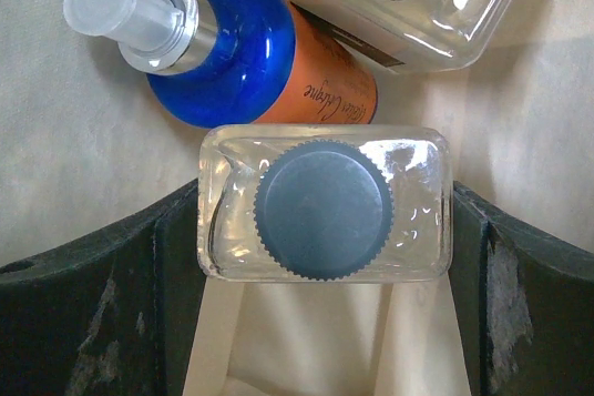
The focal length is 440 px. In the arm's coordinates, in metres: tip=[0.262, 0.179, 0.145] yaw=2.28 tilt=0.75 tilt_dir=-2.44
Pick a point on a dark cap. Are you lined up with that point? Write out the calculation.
Dark cap: pixel (324, 204)
Where the gripper would land if it went straight down: (339, 183)
Error right in the picture ~ -0.001 m
Error up in the picture ~ 0.009 m (as if seen from straight overhead; perspective puts the point's pixel below the landing spot)
Picture right, in the arm's axes = (cos(yaw), sin(yaw)) = (cos(2.28), sin(2.28)) = (-0.651, 0.759)
Picture up, in the arm's axes = (-sin(yaw), cos(yaw)) = (-0.759, -0.651)
Move = error right * picture right + error up * picture up = -0.001 * (-0.651, 0.759) + 0.009 * (-0.759, -0.651) = (-0.006, -0.007) m
Target = tip + move = (0.262, 0.179) + (-0.006, -0.007) = (0.256, 0.172) m
Length of the move = sqrt((-0.006)**2 + (-0.007)**2) = 0.009 m
Lined up (within 0.02 m)? 0.009 < 0.02, so yes
